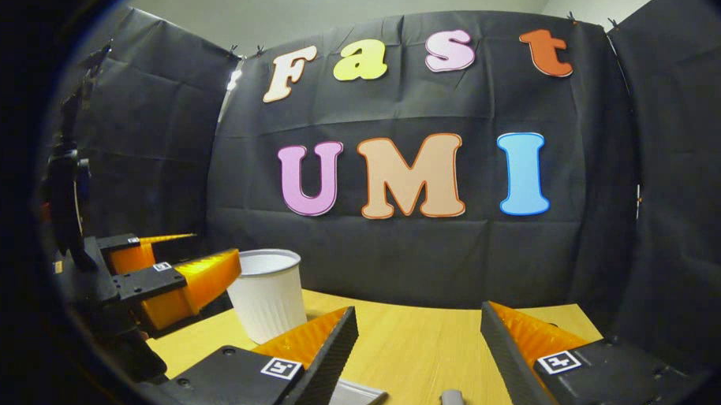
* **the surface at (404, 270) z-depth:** 56.6cm
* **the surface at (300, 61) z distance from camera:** 67.2cm
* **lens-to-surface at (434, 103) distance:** 52.8cm
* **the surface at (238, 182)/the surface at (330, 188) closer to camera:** the surface at (330, 188)
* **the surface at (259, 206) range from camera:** 72.1cm
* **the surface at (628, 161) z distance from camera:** 35.1cm
